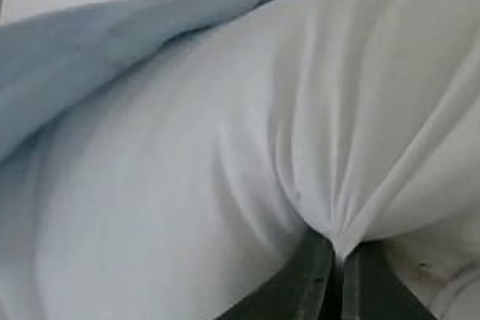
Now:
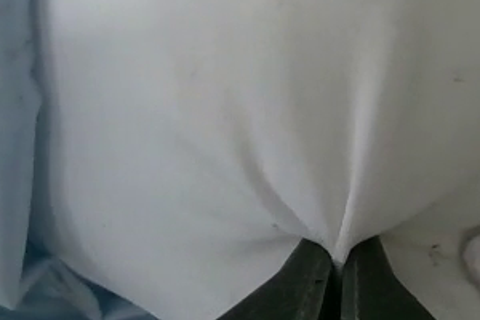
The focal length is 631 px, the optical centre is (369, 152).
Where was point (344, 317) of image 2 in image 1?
on the gripper
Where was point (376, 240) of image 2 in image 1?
on the gripper
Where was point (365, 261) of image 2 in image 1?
on the gripper
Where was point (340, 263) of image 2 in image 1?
on the gripper
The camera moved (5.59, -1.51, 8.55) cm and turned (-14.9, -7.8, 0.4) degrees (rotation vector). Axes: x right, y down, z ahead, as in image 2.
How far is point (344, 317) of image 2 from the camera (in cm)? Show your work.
Same point in image 1: it moves with the camera, so can't triangulate
Depth by eye: about 8.8 cm
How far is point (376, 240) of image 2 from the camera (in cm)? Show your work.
Same point in image 1: it moves with the camera, so can't triangulate
Depth by eye: about 12.5 cm
